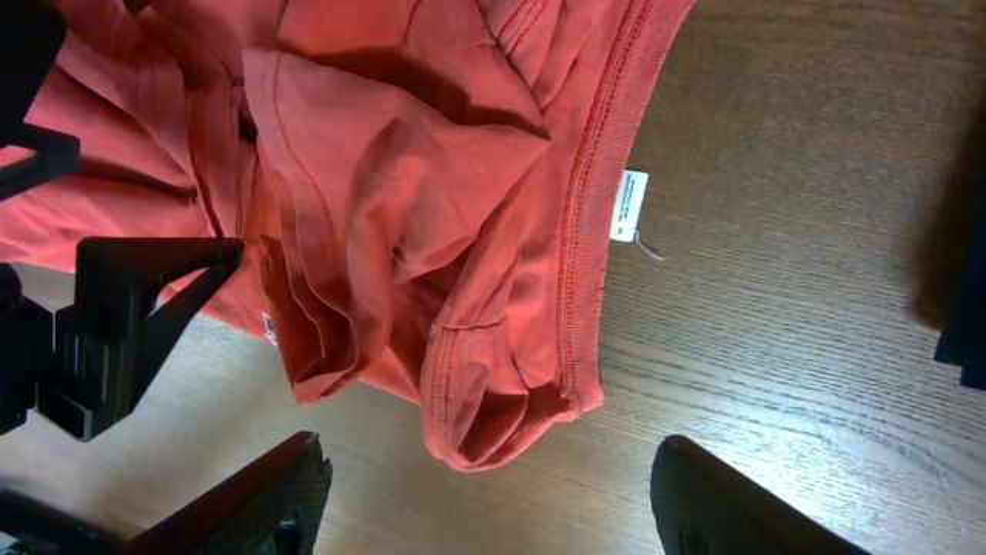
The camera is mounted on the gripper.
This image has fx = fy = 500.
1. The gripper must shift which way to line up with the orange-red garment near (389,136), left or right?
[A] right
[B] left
B
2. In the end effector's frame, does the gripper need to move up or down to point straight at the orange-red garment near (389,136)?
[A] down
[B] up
B
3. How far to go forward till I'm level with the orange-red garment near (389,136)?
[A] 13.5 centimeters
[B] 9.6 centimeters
A
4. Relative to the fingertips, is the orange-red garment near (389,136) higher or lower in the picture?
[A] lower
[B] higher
B
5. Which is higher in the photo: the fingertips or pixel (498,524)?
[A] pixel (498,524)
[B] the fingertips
B
